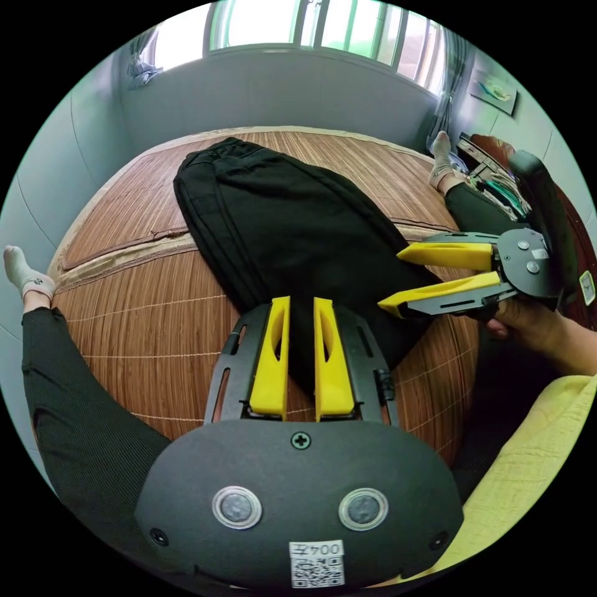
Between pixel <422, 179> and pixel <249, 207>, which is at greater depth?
pixel <422, 179>
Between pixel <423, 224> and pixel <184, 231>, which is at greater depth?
pixel <423, 224>
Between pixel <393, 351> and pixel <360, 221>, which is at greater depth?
pixel <360, 221>
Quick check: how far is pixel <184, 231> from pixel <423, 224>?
approximately 52 cm
